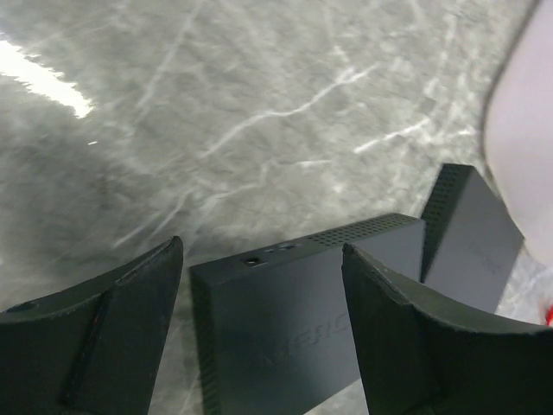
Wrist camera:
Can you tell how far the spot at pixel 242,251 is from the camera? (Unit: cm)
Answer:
18.0
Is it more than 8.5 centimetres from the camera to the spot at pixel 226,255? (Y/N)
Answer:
Y
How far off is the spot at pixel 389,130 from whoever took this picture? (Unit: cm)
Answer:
23.1
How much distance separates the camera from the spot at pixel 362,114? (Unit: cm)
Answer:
21.3
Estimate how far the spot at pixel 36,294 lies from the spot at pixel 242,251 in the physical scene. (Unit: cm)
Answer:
9.1
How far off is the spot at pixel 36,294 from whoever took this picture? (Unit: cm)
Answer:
12.9
